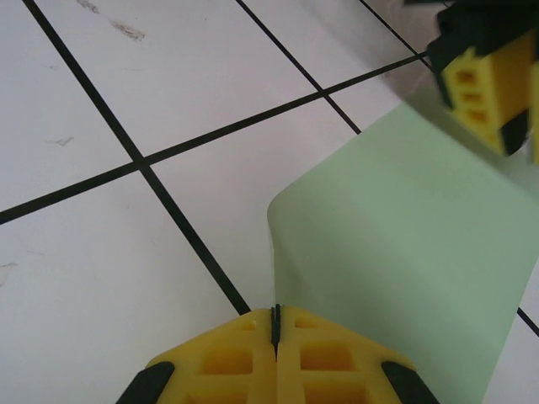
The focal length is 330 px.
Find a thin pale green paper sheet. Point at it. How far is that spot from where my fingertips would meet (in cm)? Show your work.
Where the fingertips would meet: pixel (276, 328), depth ~ 9.3 cm
Thin pale green paper sheet: pixel (405, 239), depth ~ 14.1 cm
Ahead = object depth - fingertip depth = 14.1 - 9.3 = 4.8 cm
Right of the fingertips ~ 5.6 cm
Down from the fingertips ~ -2.0 cm
Straight-line distance = sqrt(ahead**2 + right**2 + down**2) = sqrt(4.8**2 + 5.6**2 + (-2.0)**2) = 7.6 cm
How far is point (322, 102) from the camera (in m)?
0.167
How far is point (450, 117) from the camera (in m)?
0.200
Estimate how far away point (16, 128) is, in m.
0.109
